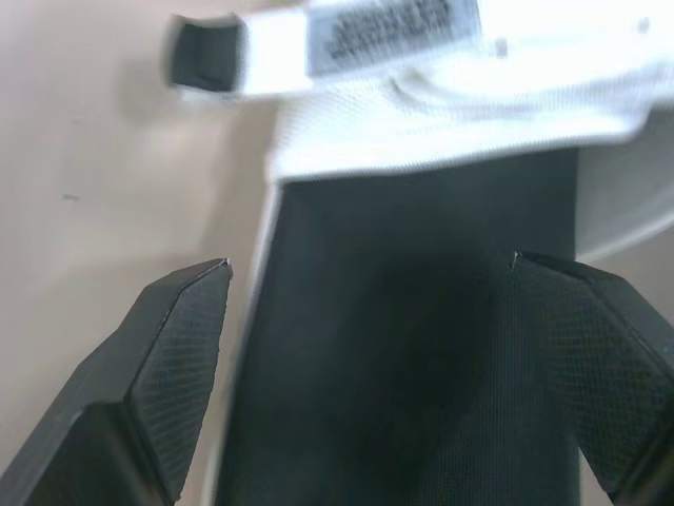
more distant of point (543, 297) / point (468, 157): point (468, 157)
straight-line distance point (308, 19) to point (127, 358): 9cm
point (133, 339) depth from viewpoint: 6cm
point (290, 313) camera depth: 11cm
point (169, 441) depth from viewpoint: 7cm
depth to point (127, 358): 6cm
point (308, 19) camera range: 10cm
